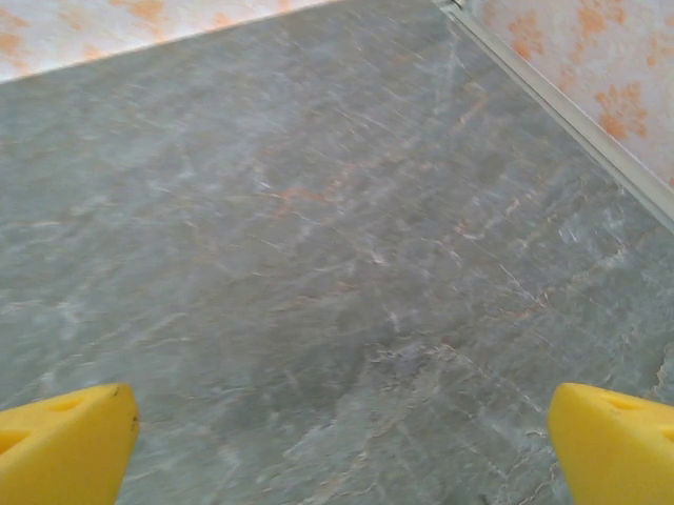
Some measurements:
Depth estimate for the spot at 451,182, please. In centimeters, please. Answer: 27.8 centimeters
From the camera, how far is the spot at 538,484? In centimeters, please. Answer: 17.4 centimeters
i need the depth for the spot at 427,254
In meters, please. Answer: 0.246 meters
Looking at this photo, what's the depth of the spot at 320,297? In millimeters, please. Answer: 235 millimeters
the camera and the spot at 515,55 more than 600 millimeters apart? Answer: Nope
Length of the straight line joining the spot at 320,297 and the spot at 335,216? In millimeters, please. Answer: 60 millimeters
